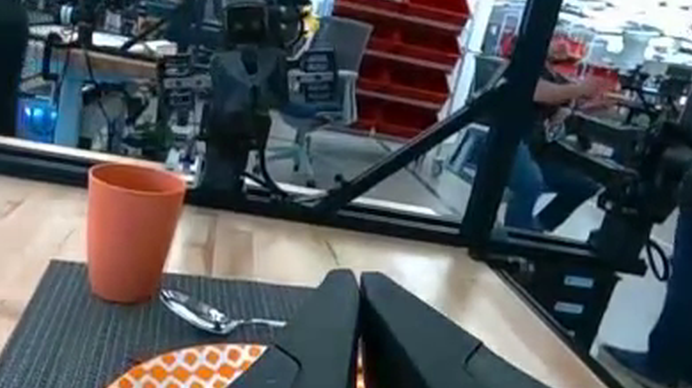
In camera coordinates, the spot at 274,15 has a depth of 588 mm.
Along the camera's viewing axis, the spot at 133,204 is 442 mm out.
The spot at 467,376 lies at roughly 67 mm from the camera.
The camera sees the spot at 630,232 at a depth of 874 mm.
The camera depth at the spot at 48,238 is 558 mm.
Of the spot at 394,374 and the spot at 602,142, the camera is closer to the spot at 394,374.
